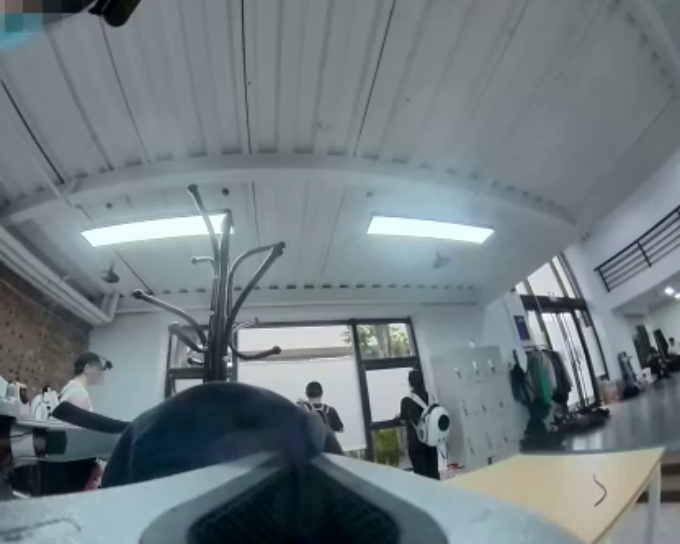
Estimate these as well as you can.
- Need depth of pixel column 103, row 319 from the camera.
- 7.1ft.
- Does pixel column 425, row 436 lie farther from the camera than pixel column 380, row 303?
- No.
- Distance of pixel column 196, row 244 from the lens?
- 7.2ft.
- Camera distance of pixel column 115, row 391?
- 6.7ft.
- Identify whichever of pixel column 373, row 415 and pixel column 509, row 360 lies farther from the camera.
- Pixel column 509, row 360.
- Between pixel column 103, row 319 and pixel column 425, row 436, what's the distance?
- 13.1ft.
- What's the length of the vector from pixel column 380, row 303 to pixel column 196, row 244?
- 7.9ft.
